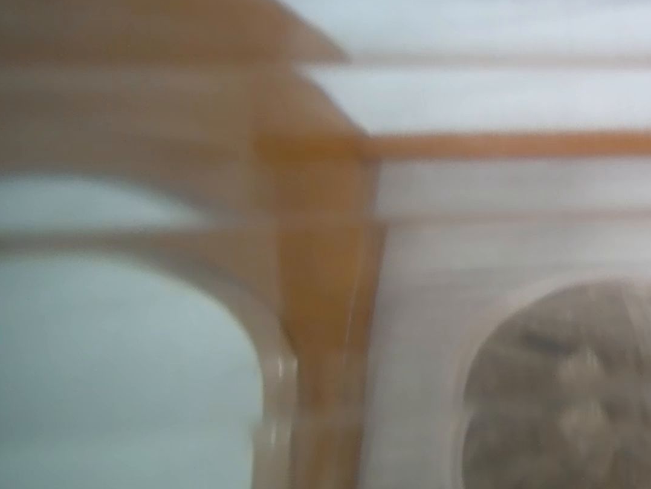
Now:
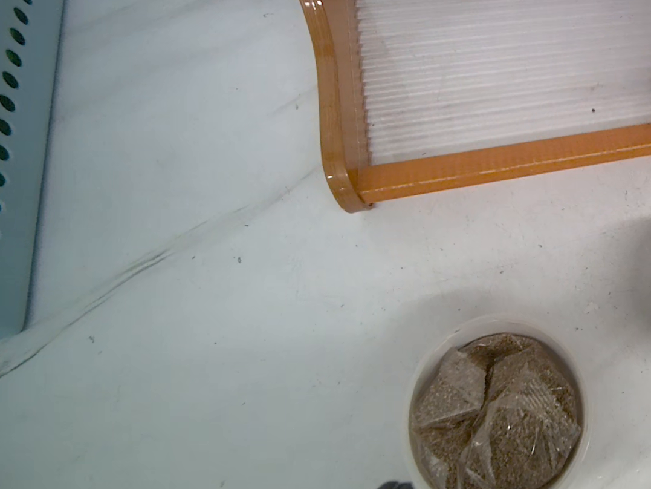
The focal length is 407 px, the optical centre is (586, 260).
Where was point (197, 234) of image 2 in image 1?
out of view
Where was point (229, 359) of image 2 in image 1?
out of view
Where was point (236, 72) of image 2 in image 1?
[177, 353]
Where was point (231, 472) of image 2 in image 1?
out of view
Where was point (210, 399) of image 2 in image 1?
out of view
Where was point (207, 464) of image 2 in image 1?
out of view
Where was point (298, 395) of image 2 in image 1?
out of view
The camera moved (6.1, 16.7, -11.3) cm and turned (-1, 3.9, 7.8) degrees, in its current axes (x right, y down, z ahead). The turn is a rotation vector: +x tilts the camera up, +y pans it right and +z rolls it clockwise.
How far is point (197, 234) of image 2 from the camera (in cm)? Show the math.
In image 1: out of view, so can't triangulate
Depth: about 22.7 cm
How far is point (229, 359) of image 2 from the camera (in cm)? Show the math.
In image 1: out of view, so can't triangulate
Depth: about 21.0 cm
